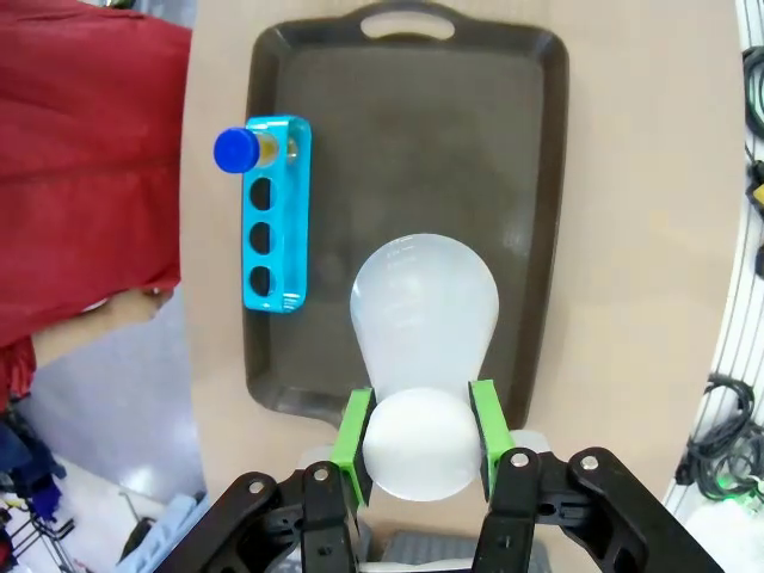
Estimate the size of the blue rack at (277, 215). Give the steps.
Actual size: about 17.3 cm
Opposite edges: (272, 313), (279, 116)
Apparent size = sqrt((279 - 272)^2 + (313 - 116)^2) = 197 px
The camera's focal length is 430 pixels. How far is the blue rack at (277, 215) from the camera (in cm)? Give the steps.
Depth = focal length * actual size / apparent size = 430 * 17.3 / 197 = 37.8 cm
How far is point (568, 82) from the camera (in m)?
0.316
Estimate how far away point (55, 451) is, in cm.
196.5
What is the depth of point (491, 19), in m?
0.337
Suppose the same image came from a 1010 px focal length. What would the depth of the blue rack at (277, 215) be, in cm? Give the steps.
Depth = focal length * actual size / apparent size = 1010 * 17.3 / 197 = 88.7 cm
